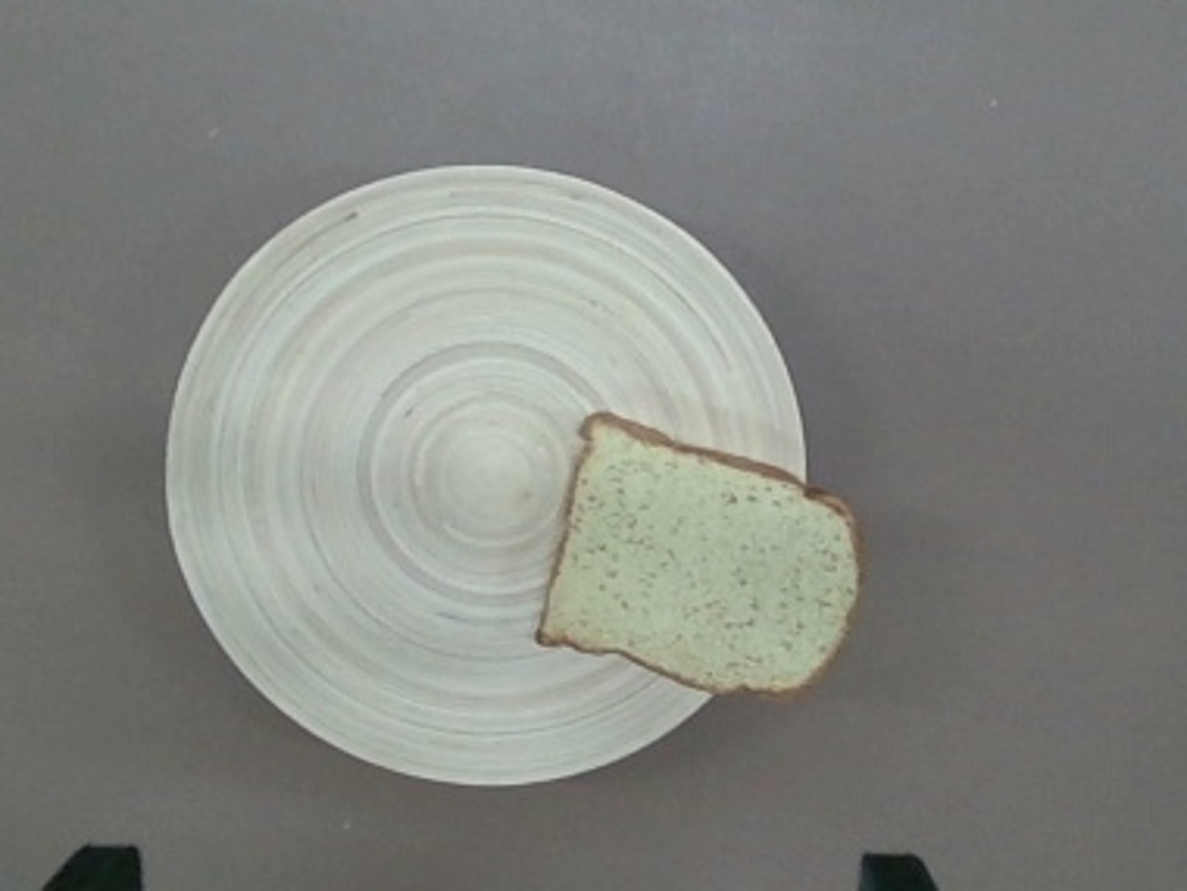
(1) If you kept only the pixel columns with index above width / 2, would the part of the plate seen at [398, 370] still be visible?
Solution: no
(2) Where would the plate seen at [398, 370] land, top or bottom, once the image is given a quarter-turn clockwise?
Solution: top
